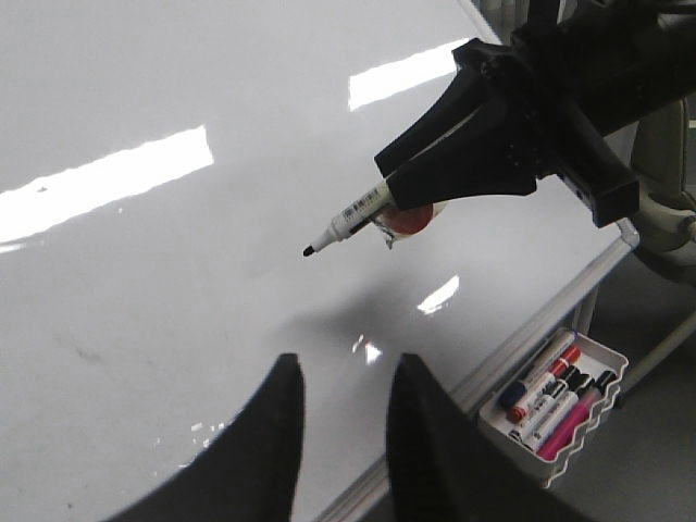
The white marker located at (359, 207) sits 28.5cm from the camera.
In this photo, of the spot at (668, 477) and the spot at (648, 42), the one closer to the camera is the spot at (648, 42).
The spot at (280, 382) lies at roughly 10.5cm from the camera.
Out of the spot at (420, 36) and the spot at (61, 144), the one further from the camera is the spot at (420, 36).
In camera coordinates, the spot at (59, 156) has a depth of 31.4cm.
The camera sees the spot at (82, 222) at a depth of 30.7cm.
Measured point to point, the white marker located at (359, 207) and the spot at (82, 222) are 15.9cm apart.
